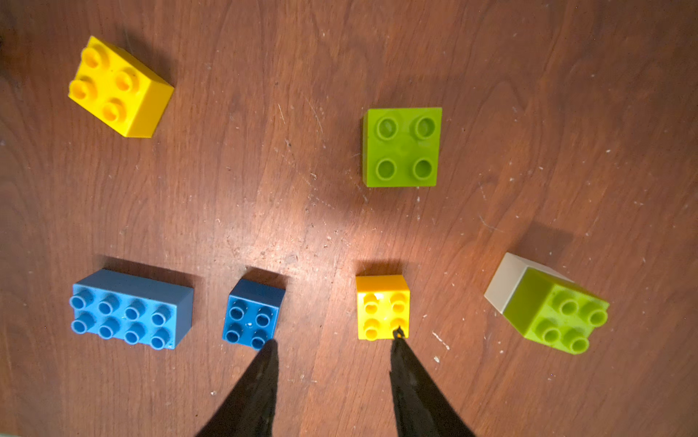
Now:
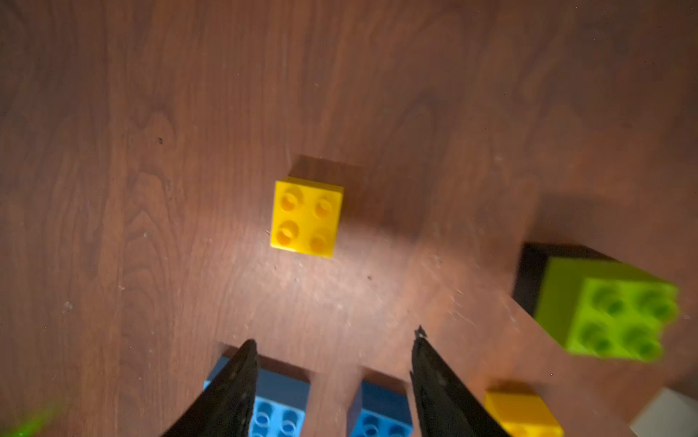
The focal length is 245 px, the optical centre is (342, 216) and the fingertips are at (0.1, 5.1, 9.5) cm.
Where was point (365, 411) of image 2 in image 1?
[234, 297]
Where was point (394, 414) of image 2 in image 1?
[263, 301]
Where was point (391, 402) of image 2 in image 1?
[264, 295]
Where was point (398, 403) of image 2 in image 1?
[271, 295]
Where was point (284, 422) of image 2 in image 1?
[154, 314]
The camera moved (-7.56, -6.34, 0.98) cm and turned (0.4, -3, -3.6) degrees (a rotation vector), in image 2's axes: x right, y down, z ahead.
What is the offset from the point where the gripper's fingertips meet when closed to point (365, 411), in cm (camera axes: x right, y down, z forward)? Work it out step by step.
Same point in image 1: (234, 297)
Lens distortion: small
Without the rotation = (234, 297) rotated by (-0.4, 3, 3.6) degrees = (244, 291)
Shift in x = 244 − 365 = -121 px
Pixels from centre = 244 − 342 = -98 px
Depth = (focal length × move right − pixels from centre × move ahead) ÷ shift = (245 × (-7.56) − (-98) × 0.98) ÷ (-121) = (-1852.2 − (-96.04)) ÷ (-121) = -1756.16 ÷ (-121) = 14.5 cm
Right of the camera ≈ 1.4 cm
Down from the camera ≈ 10.8 cm
From the fingertips = (right, down, depth) − fingertips = (1.4, 10.8, 14.5) − (0.1, 5.1, 9.5) = (1.3, 5.7, 5.0) cm
Between the fingers? no
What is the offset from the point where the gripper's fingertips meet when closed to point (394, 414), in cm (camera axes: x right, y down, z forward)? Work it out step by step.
Same point in image 1: (263, 301)
Lens distortion: small
Without the rotation = (263, 301) rotated by (-0.4, 3, 3.6) degrees = (272, 297)
Shift in x = 272 − 394 = -122 px
Pixels from centre = 272 − 342 = -70 px
Depth = (focal length × move right − pixels from centre × move ahead) ÷ shift = (245 × (-7.56) − (-70) × 0.98) ÷ (-122) = (-1852.2 − (-68.6)) ÷ (-122) = -1783.6 ÷ (-122) = 14.6 cm
Right of the camera ≈ 3.2 cm
Down from the camera ≈ 11.0 cm
From the fingertips = (right, down, depth) − fingertips = (3.2, 11.0, 14.6) − (0.1, 5.1, 9.5) = (3.1, 5.9, 5.1) cm
Between the fingers? no
